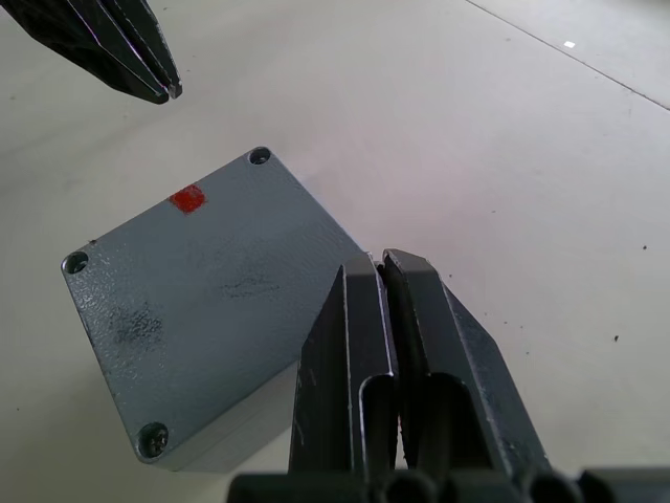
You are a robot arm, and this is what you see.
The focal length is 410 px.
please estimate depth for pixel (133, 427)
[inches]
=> It's roughly 3.7 in from the lens.
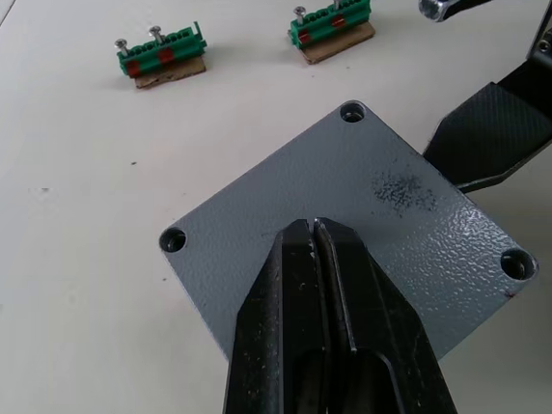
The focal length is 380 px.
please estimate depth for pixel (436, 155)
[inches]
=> It's roughly 4.8 in from the lens.
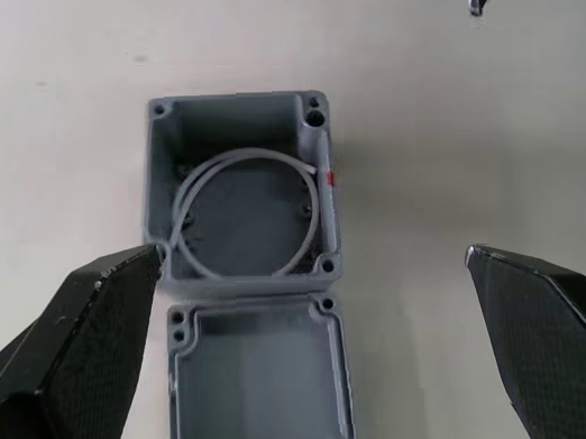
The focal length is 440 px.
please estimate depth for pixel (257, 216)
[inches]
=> It's roughly 7.3 in from the lens.
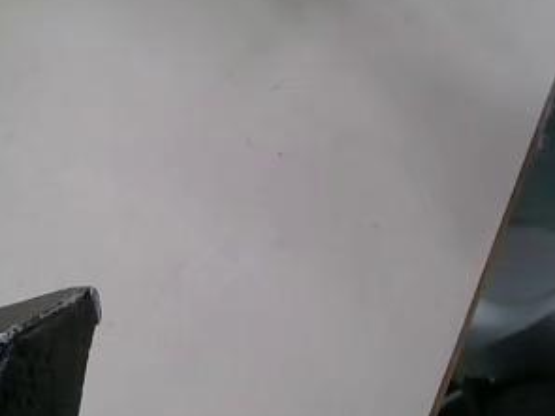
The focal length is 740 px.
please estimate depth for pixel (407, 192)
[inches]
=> It's roughly 7.5 in from the lens.
